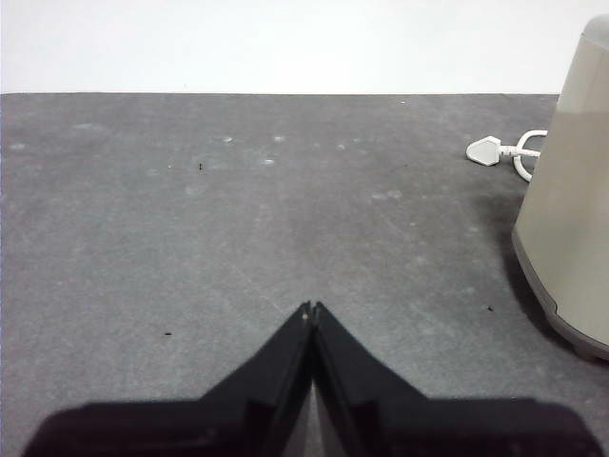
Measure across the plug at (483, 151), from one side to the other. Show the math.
True size: about 3.0 cm
Edge pixels: (483, 138), (483, 164)
Apparent size = 164 - 138 = 26 px
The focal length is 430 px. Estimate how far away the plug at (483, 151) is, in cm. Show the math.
Depth = focal length * true size / apparent size = 430 * 3.0 / 26 = 49.6 cm
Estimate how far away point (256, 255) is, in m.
0.346
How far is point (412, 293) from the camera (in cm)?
31.6
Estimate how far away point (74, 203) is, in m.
0.402
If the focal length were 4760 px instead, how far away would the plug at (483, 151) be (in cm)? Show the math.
Depth = focal length * true size / apparent size = 4760 * 3.0 / 26 = 549.2 cm
